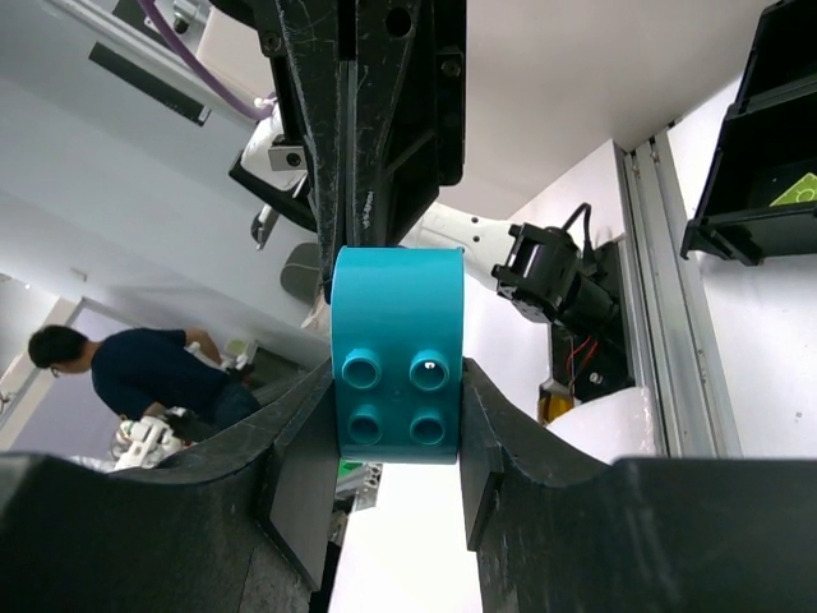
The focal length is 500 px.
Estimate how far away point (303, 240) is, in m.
2.957
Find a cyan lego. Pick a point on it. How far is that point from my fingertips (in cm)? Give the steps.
Where the fingertips would meet: pixel (399, 367), depth ≈ 14.9 cm
Cyan lego: pixel (398, 299), depth ≈ 11.9 cm
Ahead = object depth − fingertip depth = 11.9 − 14.9 = -3.0 cm
Right of the fingertips ≈ 0.1 cm
Down from the fingertips ≈ -2.0 cm
Distance = √(ahead² + right² + down²) = √((-3.0)² + 0.1² + (-2.0)²) = 3.6 cm
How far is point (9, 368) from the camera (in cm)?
269.3
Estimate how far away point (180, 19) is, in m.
0.859
